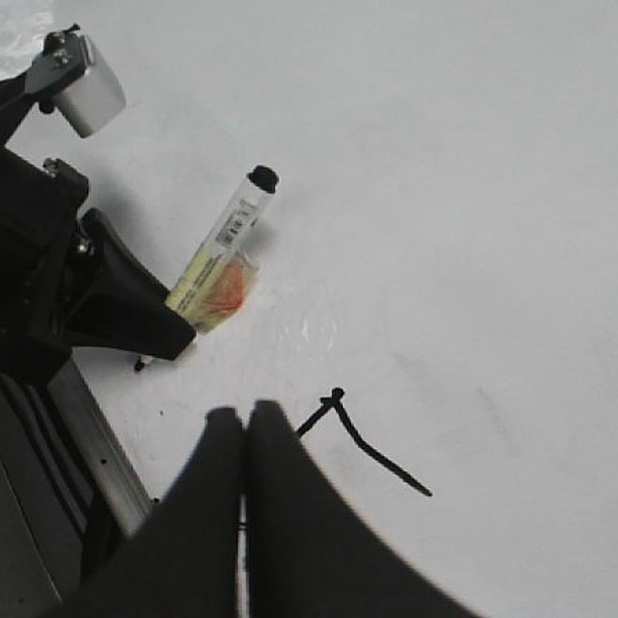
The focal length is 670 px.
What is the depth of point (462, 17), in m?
0.345
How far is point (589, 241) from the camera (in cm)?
27.8
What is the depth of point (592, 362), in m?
0.262
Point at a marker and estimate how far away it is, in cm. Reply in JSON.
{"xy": [250, 199], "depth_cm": 34.0}
